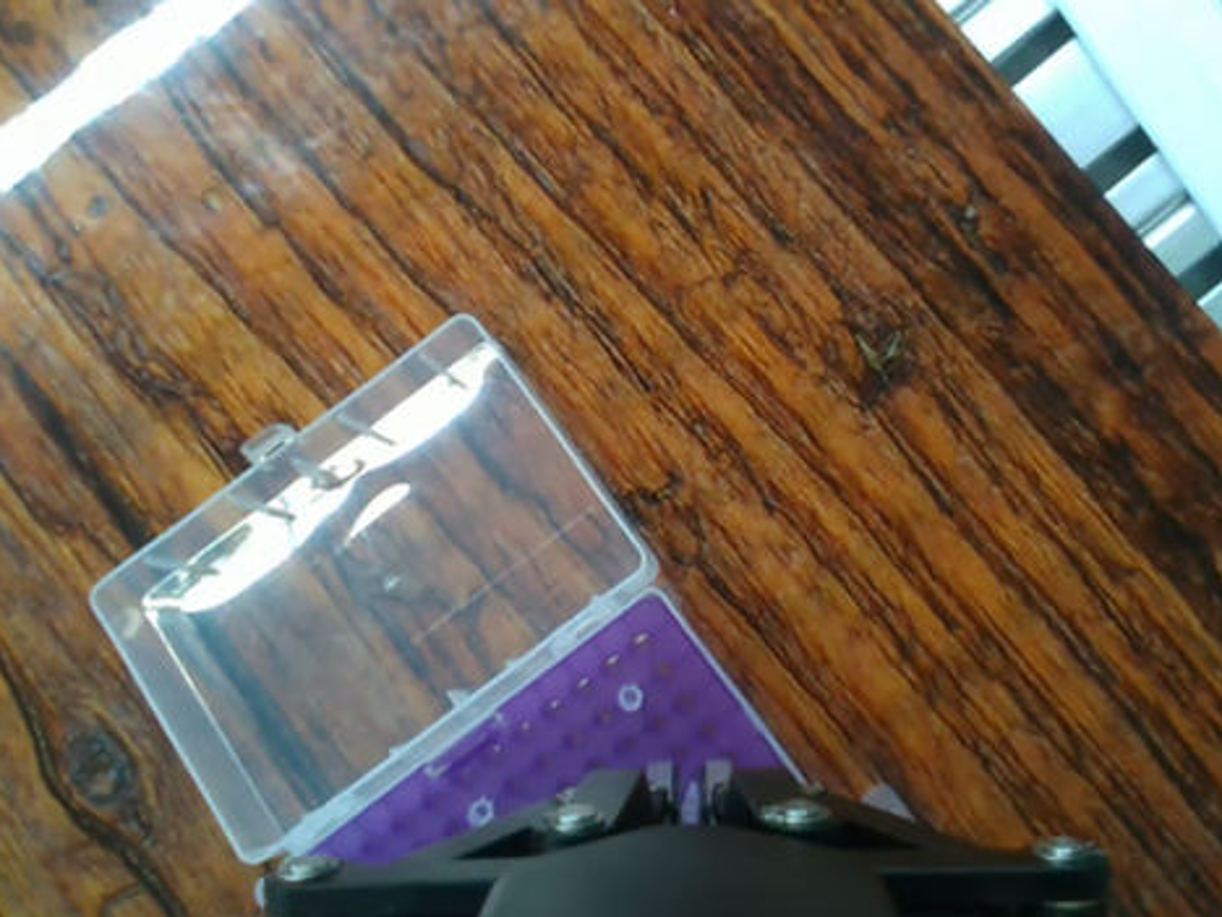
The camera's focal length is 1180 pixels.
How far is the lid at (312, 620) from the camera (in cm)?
30.9
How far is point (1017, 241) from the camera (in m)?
0.331
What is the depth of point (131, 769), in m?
0.332
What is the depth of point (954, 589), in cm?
32.9
